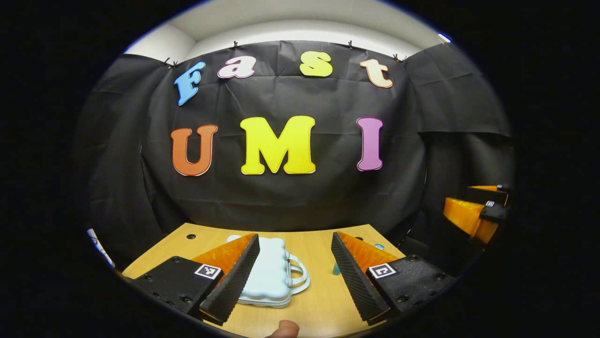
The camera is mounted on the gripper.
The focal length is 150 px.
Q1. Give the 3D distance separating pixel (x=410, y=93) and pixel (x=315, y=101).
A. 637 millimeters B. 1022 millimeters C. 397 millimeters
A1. A.

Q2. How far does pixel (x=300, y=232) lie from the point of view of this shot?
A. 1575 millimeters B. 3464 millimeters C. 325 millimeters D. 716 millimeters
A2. D.

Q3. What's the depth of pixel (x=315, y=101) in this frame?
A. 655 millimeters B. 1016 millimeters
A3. A.

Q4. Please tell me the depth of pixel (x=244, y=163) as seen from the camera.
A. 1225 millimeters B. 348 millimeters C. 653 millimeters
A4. C.

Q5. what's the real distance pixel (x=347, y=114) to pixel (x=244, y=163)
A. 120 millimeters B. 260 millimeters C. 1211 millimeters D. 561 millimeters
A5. D.

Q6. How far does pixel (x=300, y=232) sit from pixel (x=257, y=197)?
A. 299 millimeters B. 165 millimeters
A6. A.

